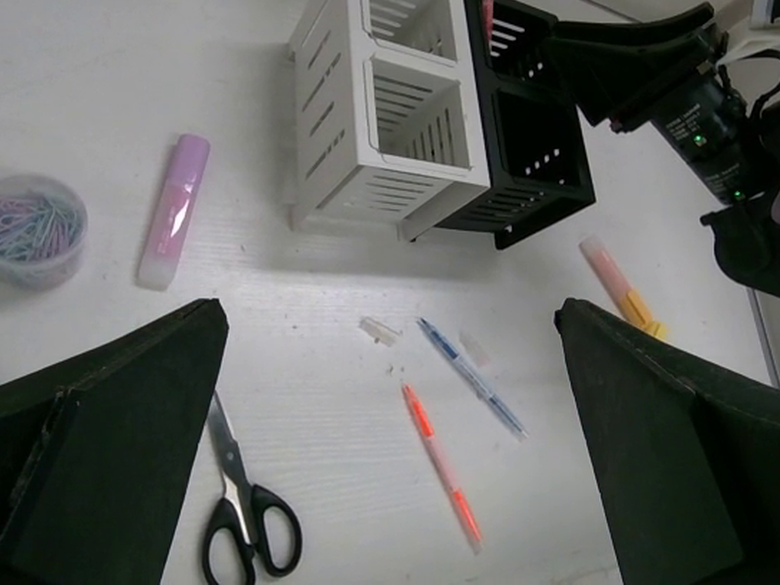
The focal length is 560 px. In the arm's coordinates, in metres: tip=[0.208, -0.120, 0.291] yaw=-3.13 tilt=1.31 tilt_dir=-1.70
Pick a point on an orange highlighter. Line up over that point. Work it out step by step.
Orange highlighter: at (415, 406)
Going straight down, the gripper lands at: (208, 414)
Error right in the picture ≈ 0.161 m
Error up in the picture ≈ 0.013 m
Picture right, in the arm's axes = (cos(yaw), sin(yaw)) = (cos(-3.13), sin(-3.13)) = (-1.000, -0.012)
Picture up, in the arm's axes = (-sin(yaw), cos(yaw)) = (0.012, -1.000)
Move = error right × picture right + error up × picture up = 0.161 × (-1.000, -0.012) + 0.013 × (0.012, -1.000) = (-0.161, -0.015) m
Goal = tip + move = (0.208, -0.120) + (-0.161, -0.015) = (0.047, -0.135) m
Length of the move = √((-0.161)² + (-0.015)²) = 0.162 m
Lined up before the move (within 0.02 m)? 0.162 ≥ 0.02, so no
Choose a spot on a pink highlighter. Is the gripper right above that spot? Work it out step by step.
Pink highlighter: at (159, 261)
Going straight down, the gripper lands at: (208, 414)
Error right in the picture ≈ -0.048 m
Error up in the picture ≈ 0.102 m
Picture right, in the arm's axes = (cos(yaw), sin(yaw)) = (cos(-3.13), sin(-3.13)) = (-1.000, -0.012)
Picture up, in the arm's axes = (-sin(yaw), cos(yaw)) = (0.012, -1.000)
Move = error right × picture right + error up × picture up = -0.048 × (-1.000, -0.012) + 0.102 × (0.012, -1.000) = (0.049, -0.101) m
Goal = tip + move = (0.208, -0.120) + (0.049, -0.101) = (0.257, -0.221) m
Length of the move = √(0.049² + (-0.101)²) = 0.112 m
Lined up (within 0.02 m)? 0.112 ≥ 0.02, so no
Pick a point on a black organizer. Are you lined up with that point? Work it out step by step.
Black organizer: at (532, 129)
Going straight down, the gripper lands at: (208, 414)
Error right in the picture ≈ 0.232 m
Error up in the picture ≈ 0.247 m
Picture right, in the arm's axes = (cos(yaw), sin(yaw)) = (cos(-3.13), sin(-3.13)) = (-1.000, -0.012)
Picture up, in the arm's axes = (-sin(yaw), cos(yaw)) = (0.012, -1.000)
Move = error right × picture right + error up × picture up = 0.232 × (-1.000, -0.012) + 0.247 × (0.012, -1.000) = (-0.229, -0.250) m
Goal = tip + move = (0.208, -0.120) + (-0.229, -0.250) = (-0.021, -0.370) m
Length of the move = √((-0.229)² + (-0.250)²) = 0.339 m
Lined up (within 0.02 m)? 0.339 ≥ 0.02, so no
